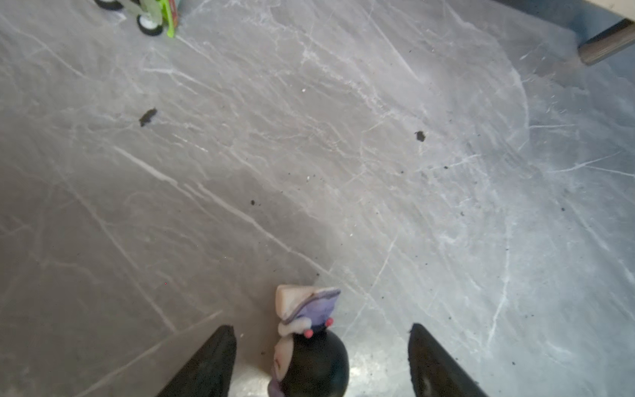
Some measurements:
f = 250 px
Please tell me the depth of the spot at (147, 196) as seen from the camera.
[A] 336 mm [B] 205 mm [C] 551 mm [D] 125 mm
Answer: [D]
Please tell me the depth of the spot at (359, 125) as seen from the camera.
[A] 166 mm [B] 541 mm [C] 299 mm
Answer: [A]
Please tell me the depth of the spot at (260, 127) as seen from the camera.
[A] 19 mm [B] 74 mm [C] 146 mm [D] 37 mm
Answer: [C]
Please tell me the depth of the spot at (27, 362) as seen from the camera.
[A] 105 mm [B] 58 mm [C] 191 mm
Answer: [A]
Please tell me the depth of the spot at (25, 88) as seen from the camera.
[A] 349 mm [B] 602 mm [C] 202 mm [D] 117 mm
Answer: [D]
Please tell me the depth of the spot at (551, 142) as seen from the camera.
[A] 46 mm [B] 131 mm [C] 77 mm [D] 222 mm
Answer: [D]
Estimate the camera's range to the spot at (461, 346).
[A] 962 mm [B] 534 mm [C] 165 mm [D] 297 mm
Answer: [C]
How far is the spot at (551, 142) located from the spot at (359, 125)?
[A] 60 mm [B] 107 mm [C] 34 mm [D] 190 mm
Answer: [D]
